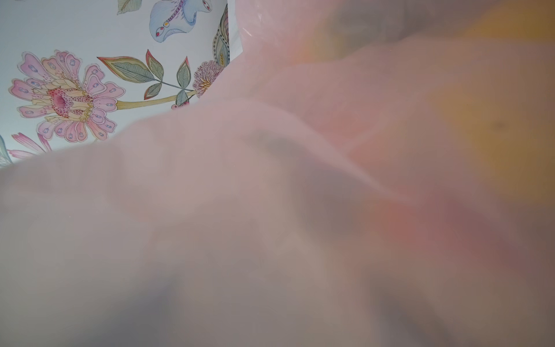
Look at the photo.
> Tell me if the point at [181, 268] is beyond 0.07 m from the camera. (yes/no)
Yes.
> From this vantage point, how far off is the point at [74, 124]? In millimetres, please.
About 368 mm.
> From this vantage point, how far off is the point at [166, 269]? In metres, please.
About 0.132 m.
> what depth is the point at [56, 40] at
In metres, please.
About 0.308 m.
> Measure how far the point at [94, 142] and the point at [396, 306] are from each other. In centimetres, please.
About 53.2 cm.
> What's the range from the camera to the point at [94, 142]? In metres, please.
About 0.398 m.
